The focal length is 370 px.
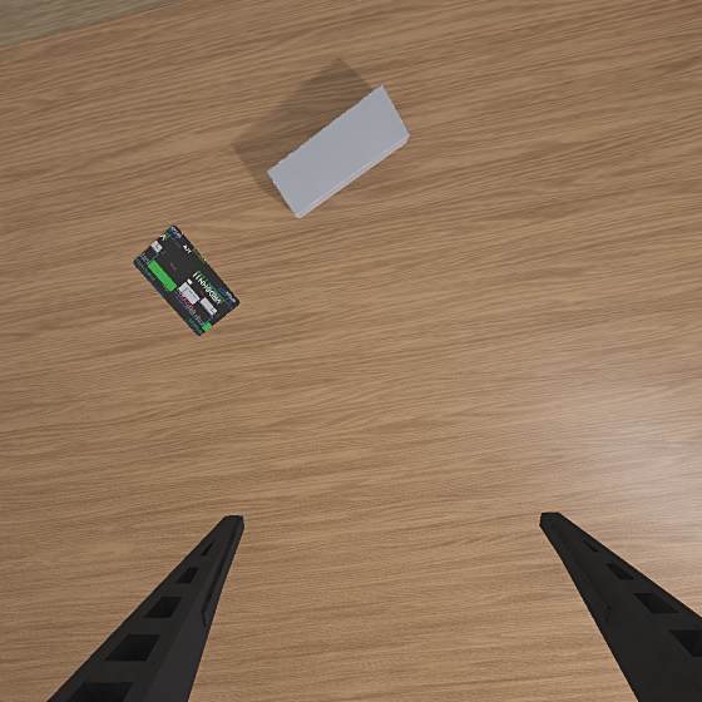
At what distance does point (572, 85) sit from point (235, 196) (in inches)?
10.89

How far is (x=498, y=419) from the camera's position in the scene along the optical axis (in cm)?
36.0

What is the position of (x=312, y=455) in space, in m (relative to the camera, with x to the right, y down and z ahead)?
(-0.040, 0.109, 0.379)

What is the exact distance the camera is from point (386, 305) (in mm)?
331

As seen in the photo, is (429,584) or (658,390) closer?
(658,390)

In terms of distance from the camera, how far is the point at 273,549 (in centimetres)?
41.7

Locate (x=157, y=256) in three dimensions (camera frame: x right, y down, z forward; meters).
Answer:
(-0.171, -0.084, 0.323)

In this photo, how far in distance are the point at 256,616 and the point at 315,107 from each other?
0.55m

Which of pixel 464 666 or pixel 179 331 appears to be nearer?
pixel 179 331

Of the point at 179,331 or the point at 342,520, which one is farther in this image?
the point at 342,520

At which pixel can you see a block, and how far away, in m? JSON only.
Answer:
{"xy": [340, 153], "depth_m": 0.273}

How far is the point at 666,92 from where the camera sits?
277 mm

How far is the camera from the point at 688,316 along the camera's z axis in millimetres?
325

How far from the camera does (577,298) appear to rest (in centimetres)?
32.4

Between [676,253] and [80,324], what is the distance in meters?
0.54

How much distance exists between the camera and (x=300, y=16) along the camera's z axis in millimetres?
270

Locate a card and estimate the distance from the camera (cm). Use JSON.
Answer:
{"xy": [186, 281], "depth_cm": 32.9}

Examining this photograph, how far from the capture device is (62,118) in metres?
0.29

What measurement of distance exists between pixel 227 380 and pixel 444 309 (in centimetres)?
21.7
